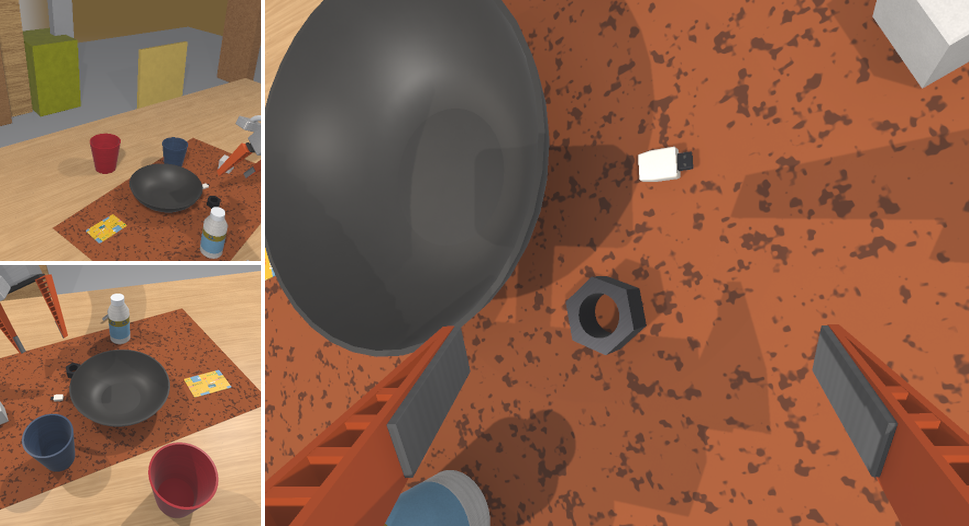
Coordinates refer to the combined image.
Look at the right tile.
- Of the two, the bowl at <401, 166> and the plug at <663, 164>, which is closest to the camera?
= plug
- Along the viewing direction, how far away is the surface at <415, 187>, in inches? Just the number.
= 10.5
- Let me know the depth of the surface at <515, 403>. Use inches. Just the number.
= 9.4
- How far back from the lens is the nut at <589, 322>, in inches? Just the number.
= 8.3
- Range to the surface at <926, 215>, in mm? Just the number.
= 161
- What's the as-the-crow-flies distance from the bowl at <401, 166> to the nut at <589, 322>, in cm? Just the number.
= 16.0
